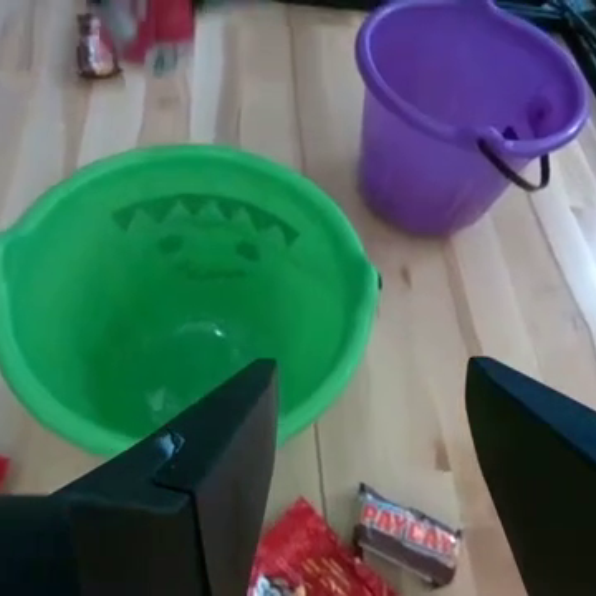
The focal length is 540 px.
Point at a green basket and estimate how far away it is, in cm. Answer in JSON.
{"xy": [177, 270], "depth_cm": 34.3}
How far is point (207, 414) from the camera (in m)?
0.078
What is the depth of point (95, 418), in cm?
28.0
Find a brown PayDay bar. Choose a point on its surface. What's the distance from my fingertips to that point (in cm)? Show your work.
Where the fingertips would meet: pixel (388, 387), depth ≈ 10.9 cm
Brown PayDay bar: pixel (401, 535), depth ≈ 30.7 cm
Ahead = object depth − fingertip depth = 30.7 − 10.9 = 19.8 cm
Right of the fingertips ≈ 2.7 cm
Down from the fingertips ≈ 11.9 cm
Total distance = √(ahead² + right² + down²) = √(19.8² + 2.7² + 11.9²) = 23.3 cm
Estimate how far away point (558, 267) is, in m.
0.466
